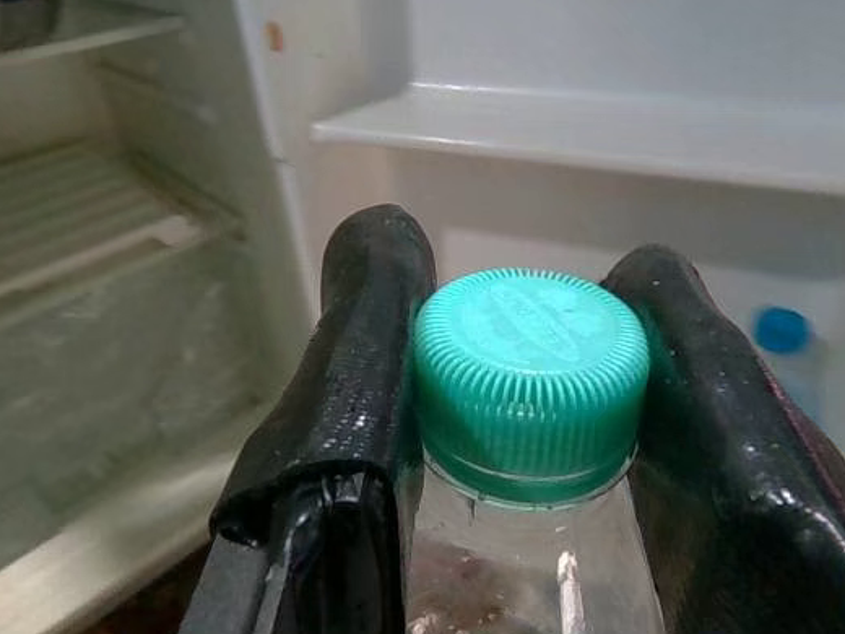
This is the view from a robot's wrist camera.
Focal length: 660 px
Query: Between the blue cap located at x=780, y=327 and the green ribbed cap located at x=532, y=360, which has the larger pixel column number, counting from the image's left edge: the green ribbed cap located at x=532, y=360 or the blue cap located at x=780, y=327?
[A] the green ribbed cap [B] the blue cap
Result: [B]
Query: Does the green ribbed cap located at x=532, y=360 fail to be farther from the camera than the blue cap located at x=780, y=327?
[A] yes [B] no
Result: [A]
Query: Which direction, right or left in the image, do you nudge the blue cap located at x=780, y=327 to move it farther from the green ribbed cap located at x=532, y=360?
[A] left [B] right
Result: [B]
